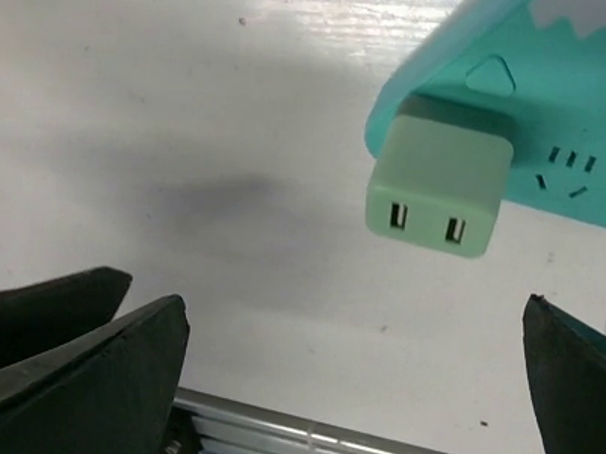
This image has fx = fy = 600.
If we cropped this photo down to only its right half, would the teal triangular plastic power strip still be in it?
yes
Sliding the teal triangular plastic power strip straight sideways out of the frame, which way is the longer trip, right or left?
left
